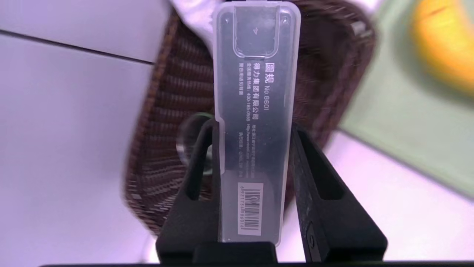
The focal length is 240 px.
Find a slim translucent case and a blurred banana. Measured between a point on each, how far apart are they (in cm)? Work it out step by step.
Slim translucent case: at (255, 122), depth ≈ 14.5 cm
Blurred banana: at (444, 48), depth ≈ 18.7 cm
Offset in the image plane ≈ 16.5 cm
Depth offset = 18.7 - 14.5 = 4.2 cm
Distance = sqrt(offset in the image plane^2 + depth offset^2) = sqrt(16.5^2 + 4.2^2) = 17.0 cm
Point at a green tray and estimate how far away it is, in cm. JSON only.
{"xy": [392, 122], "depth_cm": 23.7}
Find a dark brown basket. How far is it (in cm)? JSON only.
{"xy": [170, 111], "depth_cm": 30.1}
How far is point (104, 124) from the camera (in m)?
0.262
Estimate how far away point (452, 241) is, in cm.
22.1
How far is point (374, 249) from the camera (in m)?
0.080
